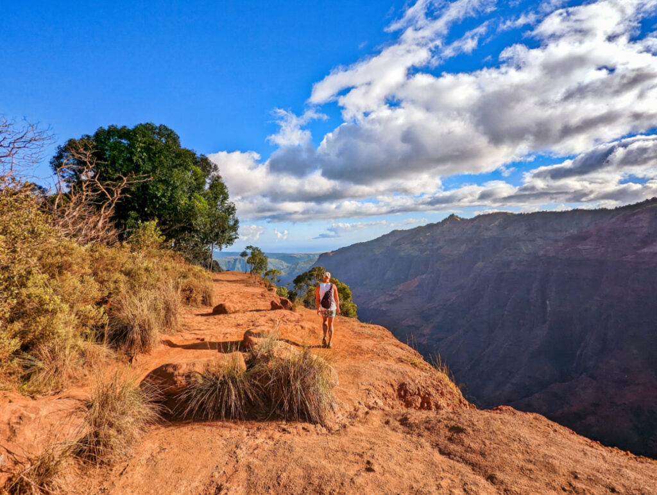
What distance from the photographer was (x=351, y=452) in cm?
347

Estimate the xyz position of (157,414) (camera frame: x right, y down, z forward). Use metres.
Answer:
(-2.40, 2.34, 3.95)

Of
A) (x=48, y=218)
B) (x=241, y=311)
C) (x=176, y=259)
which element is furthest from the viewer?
(x=176, y=259)

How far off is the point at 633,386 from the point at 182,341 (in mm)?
55249

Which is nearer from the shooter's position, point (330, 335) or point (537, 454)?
point (537, 454)

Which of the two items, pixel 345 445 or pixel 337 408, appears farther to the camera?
pixel 337 408

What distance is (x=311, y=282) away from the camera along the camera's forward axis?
2720 centimetres

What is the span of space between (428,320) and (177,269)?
7200cm

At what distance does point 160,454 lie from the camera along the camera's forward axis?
3.31m

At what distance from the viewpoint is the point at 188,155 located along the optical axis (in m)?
18.6

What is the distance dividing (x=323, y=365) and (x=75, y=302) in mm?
5009

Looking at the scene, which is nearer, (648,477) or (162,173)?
(648,477)

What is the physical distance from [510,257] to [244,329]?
83.8m

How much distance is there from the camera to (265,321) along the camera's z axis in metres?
9.38

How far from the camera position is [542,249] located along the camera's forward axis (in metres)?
69.4

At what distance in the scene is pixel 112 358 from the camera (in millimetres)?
5496

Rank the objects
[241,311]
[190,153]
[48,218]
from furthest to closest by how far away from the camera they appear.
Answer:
[190,153] > [241,311] > [48,218]

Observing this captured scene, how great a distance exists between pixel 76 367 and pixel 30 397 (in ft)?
2.99

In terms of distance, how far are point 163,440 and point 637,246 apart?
251ft

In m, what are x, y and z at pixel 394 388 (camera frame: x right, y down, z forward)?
(1.37, 2.92, 5.85)

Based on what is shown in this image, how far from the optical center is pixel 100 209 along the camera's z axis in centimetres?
1404

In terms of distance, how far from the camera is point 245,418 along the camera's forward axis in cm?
412

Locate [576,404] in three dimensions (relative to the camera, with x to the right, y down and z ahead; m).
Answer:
(32.45, 20.57, 36.84)
